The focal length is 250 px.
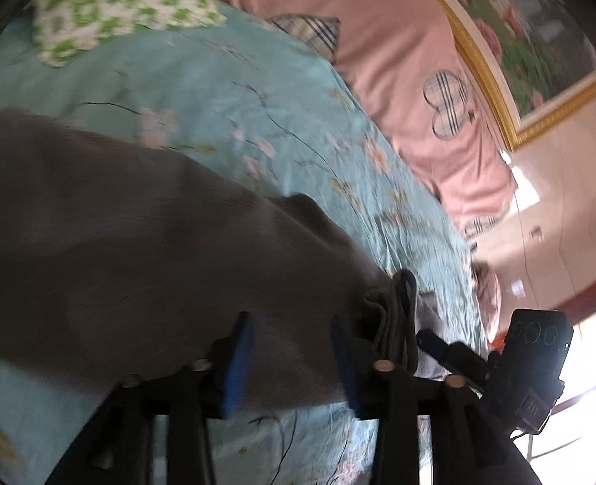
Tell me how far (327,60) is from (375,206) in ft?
1.20

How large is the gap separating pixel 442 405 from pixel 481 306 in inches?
66.66

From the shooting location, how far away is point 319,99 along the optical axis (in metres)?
0.43

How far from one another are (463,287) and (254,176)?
70.0 centimetres

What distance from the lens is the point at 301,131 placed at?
34.3cm

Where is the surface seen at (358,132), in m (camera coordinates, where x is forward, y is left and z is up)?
(0.502, -0.134, 0.247)

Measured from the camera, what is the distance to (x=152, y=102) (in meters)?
0.18

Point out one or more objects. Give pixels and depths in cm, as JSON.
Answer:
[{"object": "teal flowered bedsheet", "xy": [259, 120], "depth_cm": 28.4}, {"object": "pink quilt", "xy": [418, 68], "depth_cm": 43.8}]

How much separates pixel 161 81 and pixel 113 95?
0.06 meters

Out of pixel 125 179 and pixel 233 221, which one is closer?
pixel 125 179

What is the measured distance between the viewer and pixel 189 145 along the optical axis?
197mm

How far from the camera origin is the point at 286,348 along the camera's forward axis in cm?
15.1

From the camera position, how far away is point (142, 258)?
118 mm

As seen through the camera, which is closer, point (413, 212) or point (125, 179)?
point (125, 179)

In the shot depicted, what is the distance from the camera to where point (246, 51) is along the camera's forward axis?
1.105 ft

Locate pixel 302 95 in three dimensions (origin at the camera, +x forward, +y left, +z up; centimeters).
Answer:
(39.3, -0.9, 26.8)

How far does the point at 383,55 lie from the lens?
0.42 metres

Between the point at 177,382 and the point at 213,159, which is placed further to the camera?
the point at 213,159
